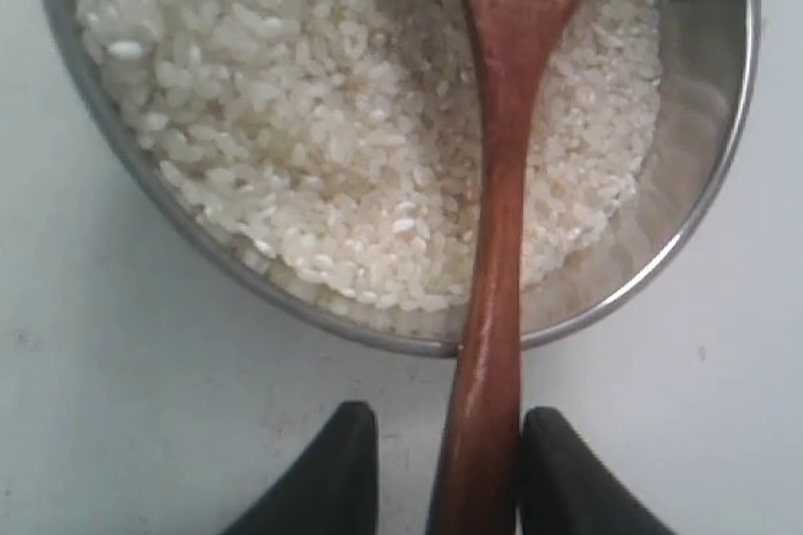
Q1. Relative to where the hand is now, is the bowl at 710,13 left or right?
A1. right

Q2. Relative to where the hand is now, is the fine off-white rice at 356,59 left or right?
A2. left

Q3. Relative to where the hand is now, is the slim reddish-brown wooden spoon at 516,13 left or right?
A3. right

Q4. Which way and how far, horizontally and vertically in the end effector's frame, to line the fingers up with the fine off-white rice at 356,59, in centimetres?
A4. 1.9 cm to the left, 6.6 cm up

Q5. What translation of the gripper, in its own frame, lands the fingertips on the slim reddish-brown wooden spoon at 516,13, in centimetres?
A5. 1.0 cm to the right, 7.4 cm up, 2.3 cm forward

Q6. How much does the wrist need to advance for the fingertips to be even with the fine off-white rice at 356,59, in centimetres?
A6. about 4.2 cm

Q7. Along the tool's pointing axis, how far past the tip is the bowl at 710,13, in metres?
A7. about 0.068 m

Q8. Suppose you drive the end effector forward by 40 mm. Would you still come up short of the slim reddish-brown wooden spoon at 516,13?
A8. no

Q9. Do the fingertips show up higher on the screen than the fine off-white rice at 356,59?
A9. no

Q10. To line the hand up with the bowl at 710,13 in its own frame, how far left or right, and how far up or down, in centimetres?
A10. 5.7 cm to the right, 7.4 cm up

